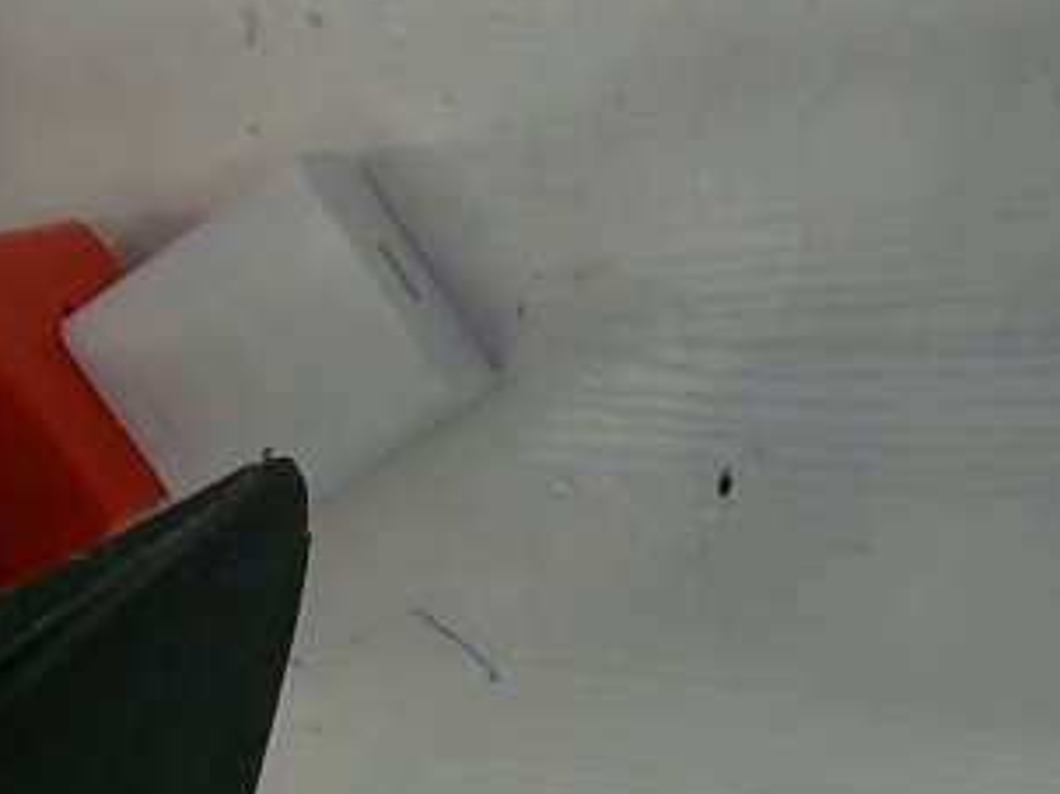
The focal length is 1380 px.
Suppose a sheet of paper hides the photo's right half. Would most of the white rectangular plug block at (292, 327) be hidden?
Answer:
No.
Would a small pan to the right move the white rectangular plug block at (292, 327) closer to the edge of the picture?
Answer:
Yes.
